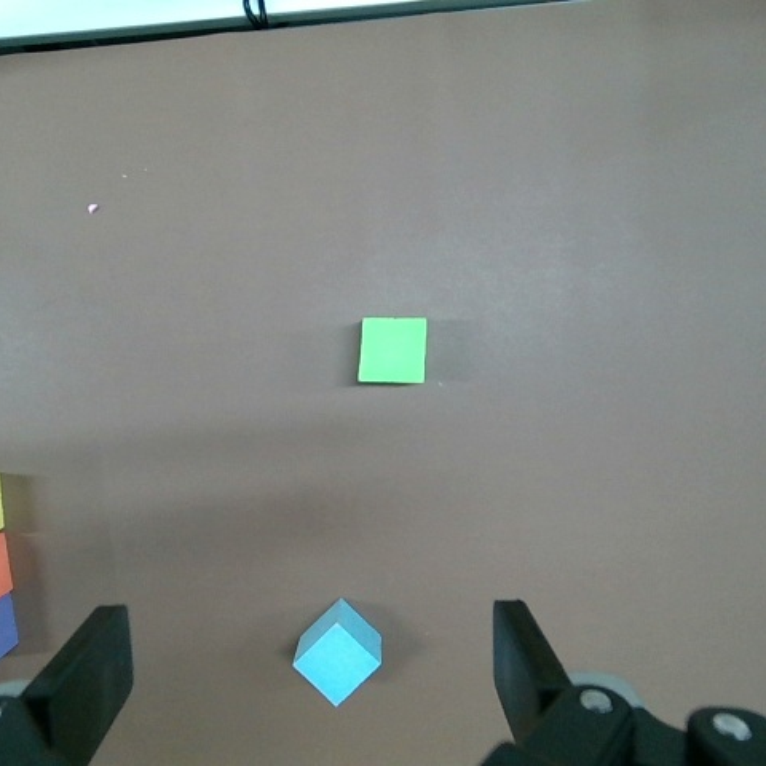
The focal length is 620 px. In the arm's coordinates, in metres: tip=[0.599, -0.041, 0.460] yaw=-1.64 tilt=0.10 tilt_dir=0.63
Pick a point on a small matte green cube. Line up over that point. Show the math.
Small matte green cube: pixel (391, 358)
Going straight down, the gripper lands at: (368, 424)
Error right in the picture: about 0.023 m
Error up in the picture: about 0.067 m
Picture right, in the arm's axes = (cos(yaw), sin(yaw)) = (cos(-1.64), sin(-1.64)) = (-0.069, -0.998)
Picture up, in the arm's axes = (-sin(yaw), cos(yaw)) = (0.998, -0.069)
Move = error right * picture right + error up * picture up = 0.023 * (-0.069, -0.998) + 0.067 * (0.998, -0.069) = (0.065, -0.028) m
New position = tip + move = (0.599, -0.041) + (0.065, -0.028) = (0.664, -0.069) m
Length of the move = sqrt(0.065^2 + (-0.028)^2) = 0.071 m
Already lined up (within 0.02 m)? 0.071 >= 0.02, so no
